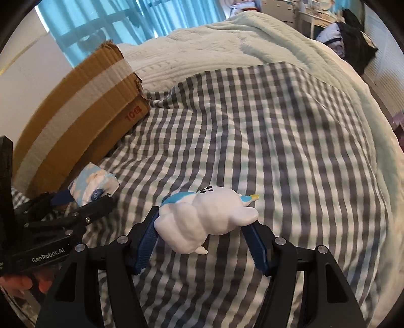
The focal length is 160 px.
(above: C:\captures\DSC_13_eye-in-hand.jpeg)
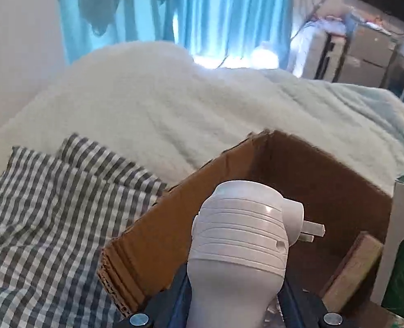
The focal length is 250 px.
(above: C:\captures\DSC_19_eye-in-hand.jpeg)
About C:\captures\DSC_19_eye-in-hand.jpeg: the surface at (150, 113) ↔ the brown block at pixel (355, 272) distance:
0.475 metres
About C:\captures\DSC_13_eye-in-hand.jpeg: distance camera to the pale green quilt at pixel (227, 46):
0.322 metres
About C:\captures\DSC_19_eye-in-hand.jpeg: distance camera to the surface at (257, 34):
2.201 metres
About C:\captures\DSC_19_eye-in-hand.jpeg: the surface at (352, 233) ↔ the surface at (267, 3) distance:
2.353 metres
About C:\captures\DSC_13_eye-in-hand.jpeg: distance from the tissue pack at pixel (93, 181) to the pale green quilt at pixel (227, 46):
0.437 metres
